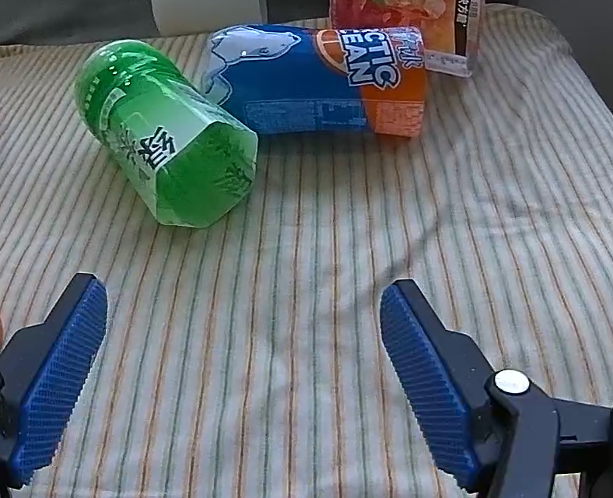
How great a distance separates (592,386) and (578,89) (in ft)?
0.745

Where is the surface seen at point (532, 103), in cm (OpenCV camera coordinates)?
(16.0, -9.3, 29.6)

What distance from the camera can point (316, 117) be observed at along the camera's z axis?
0.851 feet

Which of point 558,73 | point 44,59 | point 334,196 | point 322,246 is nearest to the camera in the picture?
point 322,246

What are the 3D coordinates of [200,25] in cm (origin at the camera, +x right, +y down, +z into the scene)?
(-9.0, -19.4, 37.8)

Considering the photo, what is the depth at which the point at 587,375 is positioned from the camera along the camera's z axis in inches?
7.20

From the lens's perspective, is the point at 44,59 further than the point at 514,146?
Yes

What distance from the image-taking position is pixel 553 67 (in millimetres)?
321

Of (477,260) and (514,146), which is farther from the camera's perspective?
(514,146)

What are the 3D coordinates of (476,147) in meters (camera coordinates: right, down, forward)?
(0.105, -0.058, 0.275)

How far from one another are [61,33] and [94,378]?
0.391 meters

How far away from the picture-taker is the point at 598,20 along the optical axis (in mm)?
425

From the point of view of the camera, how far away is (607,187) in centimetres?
24.8

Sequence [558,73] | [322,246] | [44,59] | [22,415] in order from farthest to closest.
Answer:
1. [44,59]
2. [558,73]
3. [322,246]
4. [22,415]

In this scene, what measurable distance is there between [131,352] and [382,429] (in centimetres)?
11.2

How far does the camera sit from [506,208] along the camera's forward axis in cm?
24.7

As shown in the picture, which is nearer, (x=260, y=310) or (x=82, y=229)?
(x=260, y=310)

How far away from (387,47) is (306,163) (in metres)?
0.081

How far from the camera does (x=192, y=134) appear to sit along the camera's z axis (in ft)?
0.669

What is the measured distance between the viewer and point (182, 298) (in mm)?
219

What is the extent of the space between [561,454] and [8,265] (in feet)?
0.864

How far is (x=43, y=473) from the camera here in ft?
0.536

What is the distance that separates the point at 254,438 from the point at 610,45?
0.557m
